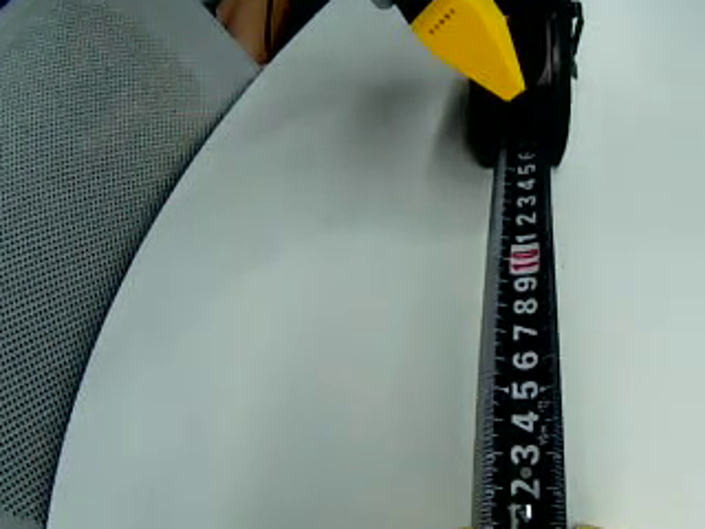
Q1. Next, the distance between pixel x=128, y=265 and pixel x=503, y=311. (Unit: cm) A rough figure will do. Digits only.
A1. 25

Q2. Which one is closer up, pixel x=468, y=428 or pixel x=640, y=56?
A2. pixel x=468, y=428

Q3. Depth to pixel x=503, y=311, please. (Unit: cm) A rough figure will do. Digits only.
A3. 14

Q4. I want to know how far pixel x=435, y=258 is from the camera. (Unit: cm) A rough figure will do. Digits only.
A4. 18

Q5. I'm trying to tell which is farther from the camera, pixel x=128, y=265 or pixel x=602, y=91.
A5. pixel x=128, y=265

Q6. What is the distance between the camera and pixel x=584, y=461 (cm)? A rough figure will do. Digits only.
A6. 12

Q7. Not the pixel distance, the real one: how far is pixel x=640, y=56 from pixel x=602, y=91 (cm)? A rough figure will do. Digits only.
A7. 6

